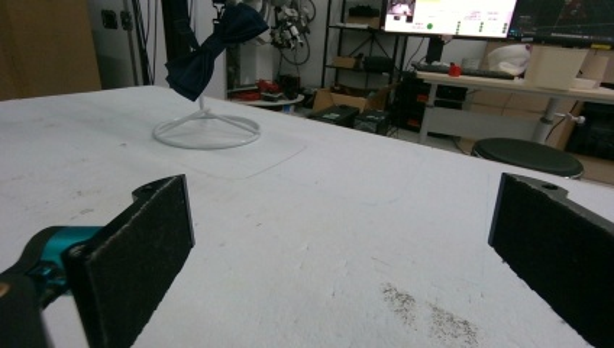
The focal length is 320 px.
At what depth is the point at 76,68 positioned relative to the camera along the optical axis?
70.96 inches

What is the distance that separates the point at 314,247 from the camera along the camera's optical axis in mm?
216

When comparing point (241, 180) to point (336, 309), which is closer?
point (336, 309)

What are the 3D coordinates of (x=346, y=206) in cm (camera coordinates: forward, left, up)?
(26.7, -3.4, -2.8)

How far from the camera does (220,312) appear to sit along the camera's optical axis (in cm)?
16.1

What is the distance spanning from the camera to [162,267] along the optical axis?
7.6cm

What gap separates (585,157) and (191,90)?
2.557m

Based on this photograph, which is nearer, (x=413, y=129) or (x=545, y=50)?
(x=545, y=50)

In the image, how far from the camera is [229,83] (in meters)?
3.015

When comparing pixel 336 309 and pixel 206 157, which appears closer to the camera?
pixel 336 309

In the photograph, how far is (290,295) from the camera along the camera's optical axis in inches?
6.90

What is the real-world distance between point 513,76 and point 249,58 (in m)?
2.357

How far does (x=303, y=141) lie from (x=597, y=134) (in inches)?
93.76

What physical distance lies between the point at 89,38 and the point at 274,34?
5.013 feet

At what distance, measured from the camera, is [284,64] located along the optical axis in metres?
3.374

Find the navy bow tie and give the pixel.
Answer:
[215, 47]

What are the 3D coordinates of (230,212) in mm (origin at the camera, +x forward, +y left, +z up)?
(247, 60, -31)

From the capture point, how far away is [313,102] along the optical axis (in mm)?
3122
